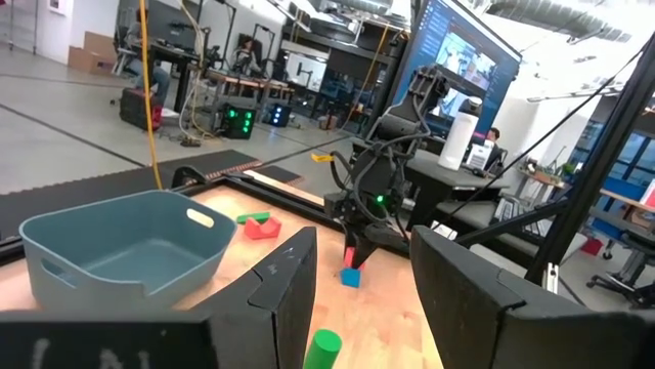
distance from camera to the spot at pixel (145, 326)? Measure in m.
0.03 m.
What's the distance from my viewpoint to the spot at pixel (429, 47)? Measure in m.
1.05 m.
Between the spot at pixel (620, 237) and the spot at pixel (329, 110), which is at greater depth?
The spot at pixel (329, 110).
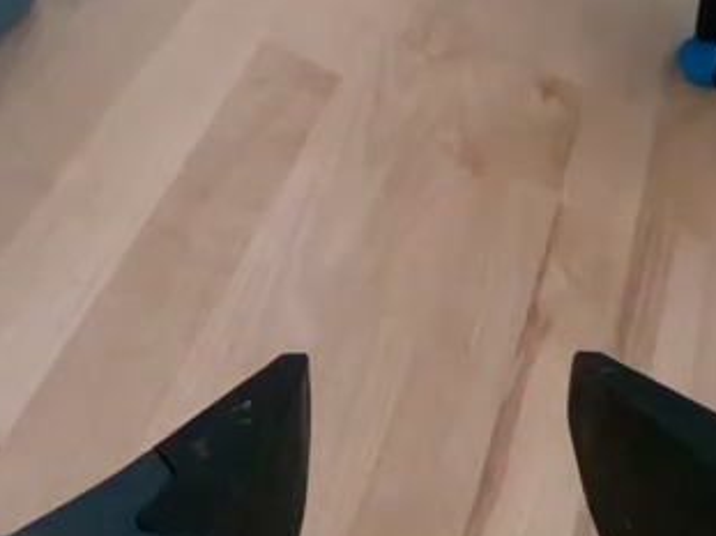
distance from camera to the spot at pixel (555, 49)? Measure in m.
0.48 m.
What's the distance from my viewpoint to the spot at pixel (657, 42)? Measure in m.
0.51 m.
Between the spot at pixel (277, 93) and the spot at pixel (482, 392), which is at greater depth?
The spot at pixel (277, 93).
